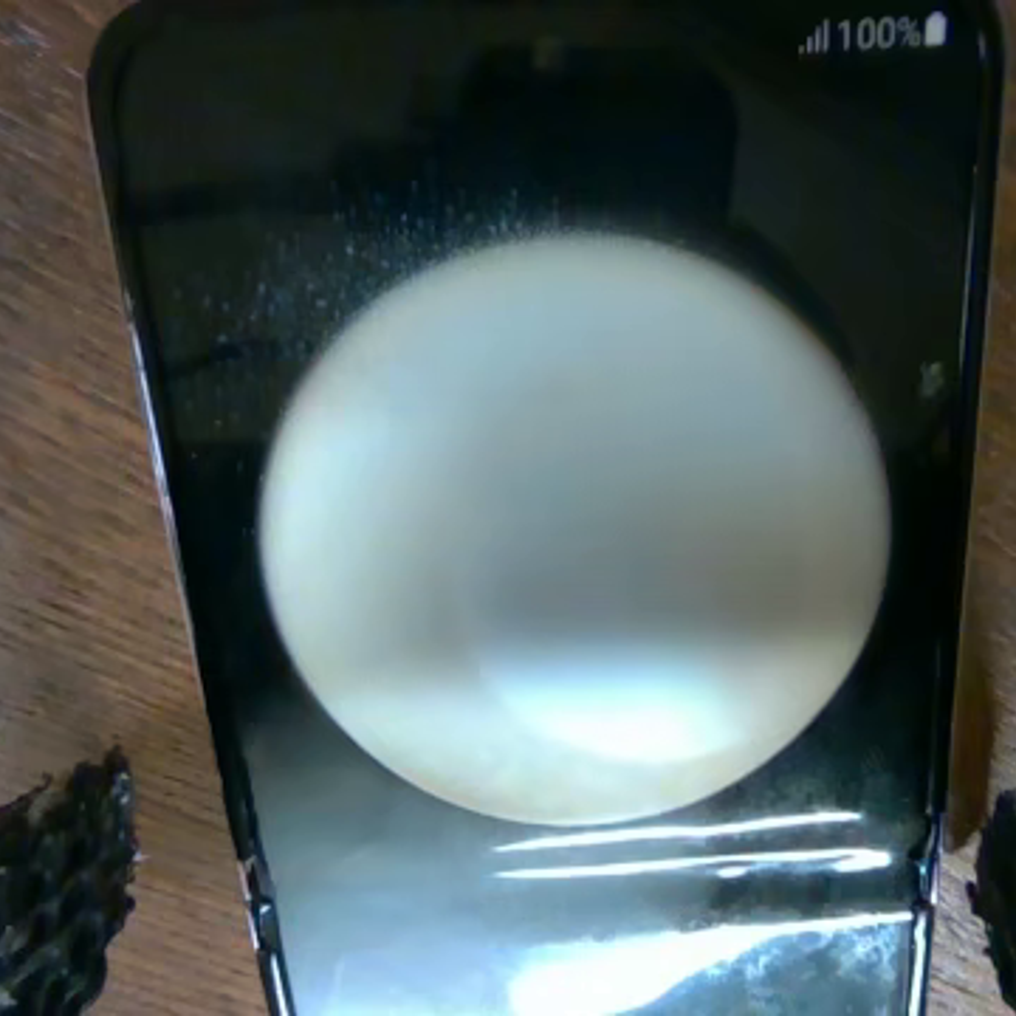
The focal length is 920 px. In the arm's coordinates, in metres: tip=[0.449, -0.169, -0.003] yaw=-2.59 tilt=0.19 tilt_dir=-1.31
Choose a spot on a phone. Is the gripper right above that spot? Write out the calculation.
Phone: at (348, 142)
Spot straight below the gripper: (561, 834)
Offset right in the image ~ -0.018 m
Offset up in the image ~ 0.068 m
Image right, in the arm's axes = (cos(yaw), sin(yaw)) = (cos(-2.59), sin(-2.59)) = (-0.852, -0.524)
Image up, in the arm's axes = (-sin(yaw), cos(yaw)) = (0.524, -0.852)
Move = offset right * image right + offset up * image up = -0.018 * (-0.852, -0.524) + 0.068 * (0.524, -0.852) = (0.051, -0.049) m
Goal = tip + move = (0.449, -0.169) + (0.051, -0.049) = (0.500, -0.218) m
Length of the move = sqrt(0.051**2 + (-0.049)**2) = 0.071 m
Lined up (within 0.02 m)? 0.071 >= 0.02, so no
